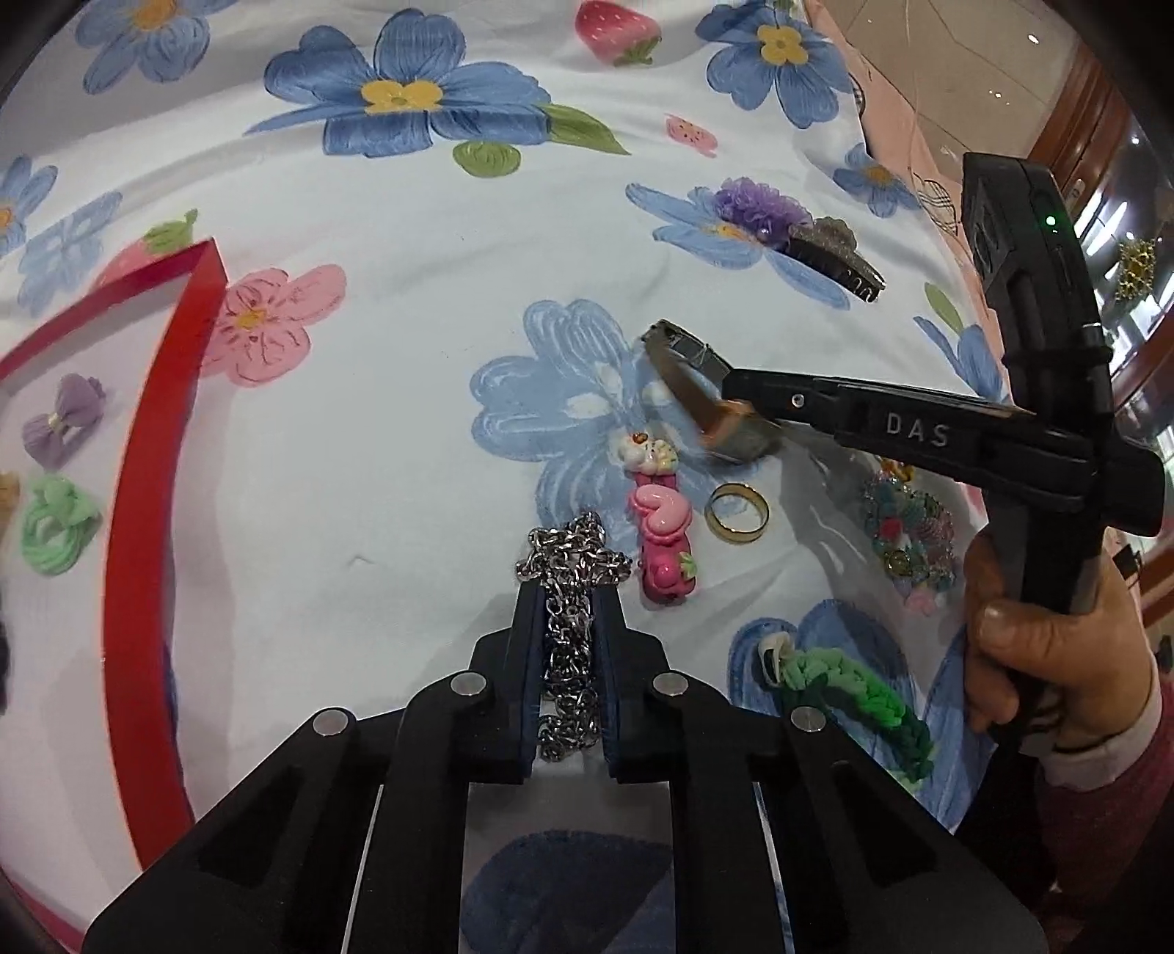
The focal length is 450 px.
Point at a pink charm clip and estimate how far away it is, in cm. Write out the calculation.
Pixel: (662, 511)
Opposite edges: (637, 520), (692, 511)
Apparent size = √((692 - 637)² + (520 - 511)²) = 56 px
Actual size ≈ 1.8 cm
Distance from the camera = focal length · actual size / apparent size = 450 · 1.8 / 56 = 14.5 cm
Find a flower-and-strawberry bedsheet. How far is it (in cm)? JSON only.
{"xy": [454, 210], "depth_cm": 20.7}
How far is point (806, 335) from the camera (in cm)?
21.9
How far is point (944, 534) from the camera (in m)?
0.165
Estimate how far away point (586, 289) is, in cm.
19.4
